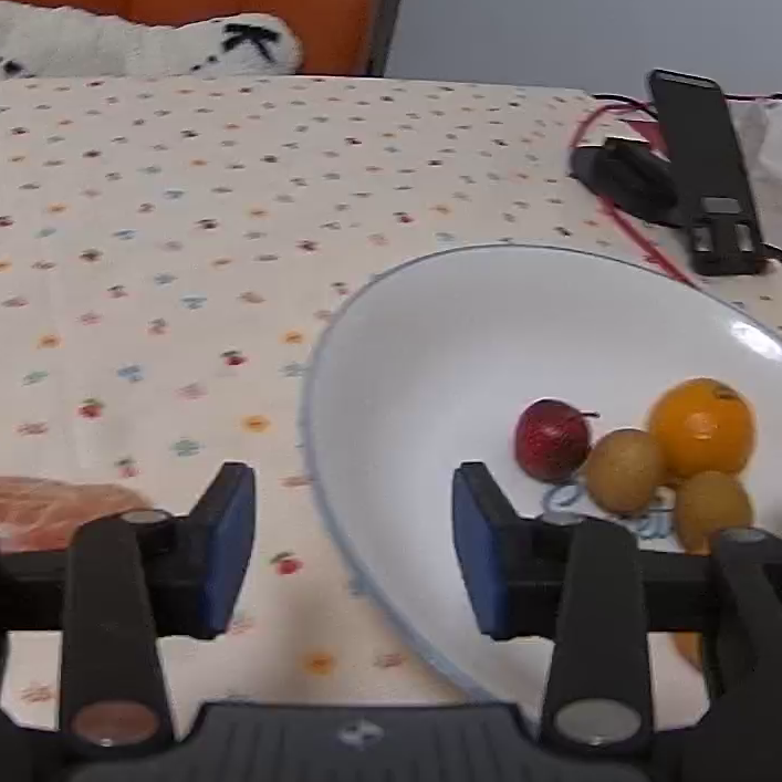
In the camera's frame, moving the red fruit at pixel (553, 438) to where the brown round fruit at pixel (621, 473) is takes 0.8 in to the right, 0.4 in down and 0.4 in back.
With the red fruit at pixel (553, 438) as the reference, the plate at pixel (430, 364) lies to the left in the picture.
